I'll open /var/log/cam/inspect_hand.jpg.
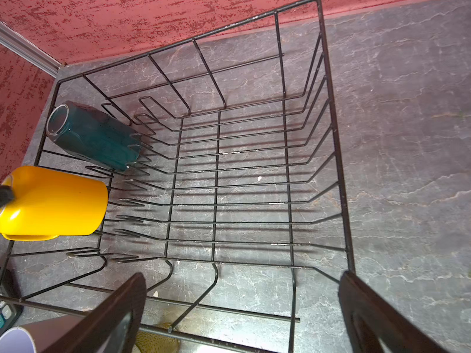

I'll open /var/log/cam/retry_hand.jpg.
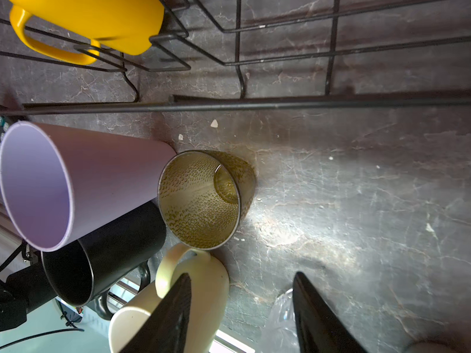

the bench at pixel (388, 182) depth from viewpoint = 171 mm.
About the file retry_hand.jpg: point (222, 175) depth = 224 mm.
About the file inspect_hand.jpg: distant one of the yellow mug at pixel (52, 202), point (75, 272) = Point (75, 272).
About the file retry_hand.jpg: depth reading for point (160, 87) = 242 mm.
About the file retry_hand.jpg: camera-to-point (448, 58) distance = 144 mm.
